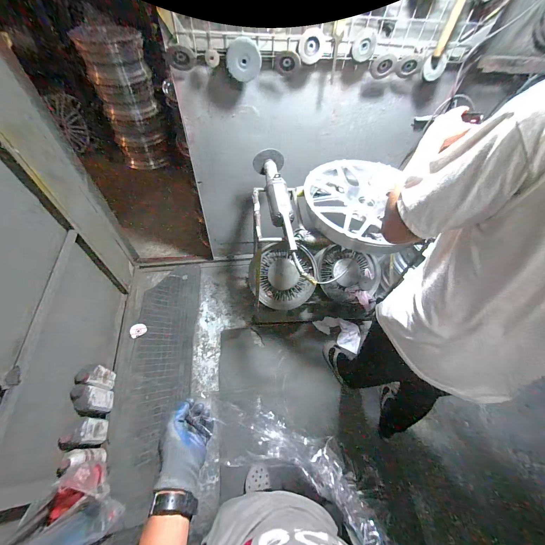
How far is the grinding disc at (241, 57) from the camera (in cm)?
85.2
